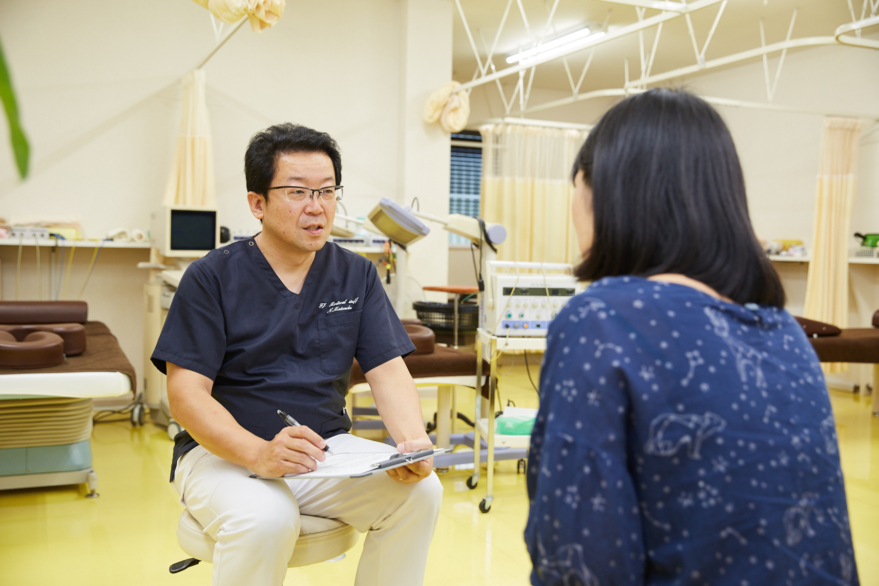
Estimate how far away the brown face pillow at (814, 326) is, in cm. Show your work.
Opposite edges: (796, 319), (841, 330)
Actual size ≈ 27.0 cm
Size in pixels = √((841 − 796)² + (330 − 319)²) = 46 px
Focal length ≈ 700 px
Distance = focal length × actual size / size in pixels = 700 × 27.0 / 46 = 410.9 cm
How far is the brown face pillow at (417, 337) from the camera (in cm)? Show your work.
Opposite edges: (404, 324), (433, 352)
Actual size ≈ 17.2 cm
Size in pixels = √((433 − 404)² + (352 − 324)²) = 40 px
Distance = focal length × actual size / size in pixels = 700 × 17.2 / 40 = 301.0 cm
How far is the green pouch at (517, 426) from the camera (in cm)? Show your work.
Opposite edges: (495, 425), (533, 426)
Actual size ≈ 15.4 cm
Size in pixels = √((533 − 495)² + (426 − 425)²) = 38 px
Distance = focal length × actual size / size in pixels = 700 × 15.4 / 38 = 283.7 cm
